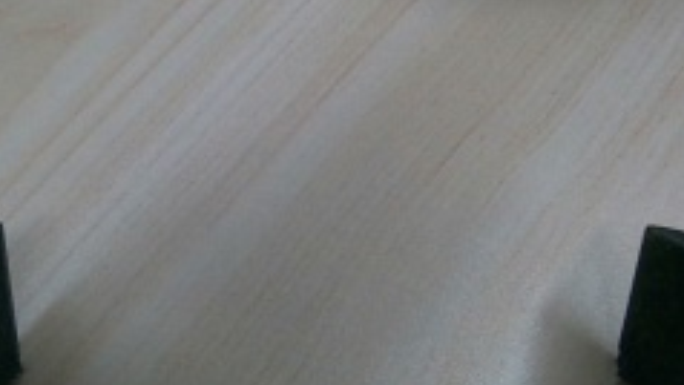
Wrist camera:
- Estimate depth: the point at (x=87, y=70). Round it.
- 12 centimeters
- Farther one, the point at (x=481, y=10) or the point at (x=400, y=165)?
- the point at (x=481, y=10)
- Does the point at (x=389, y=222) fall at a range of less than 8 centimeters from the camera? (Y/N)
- N
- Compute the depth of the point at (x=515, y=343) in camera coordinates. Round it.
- 10 centimeters
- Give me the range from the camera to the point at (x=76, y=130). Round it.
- 11 centimeters
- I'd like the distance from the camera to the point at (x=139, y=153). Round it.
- 11 centimeters
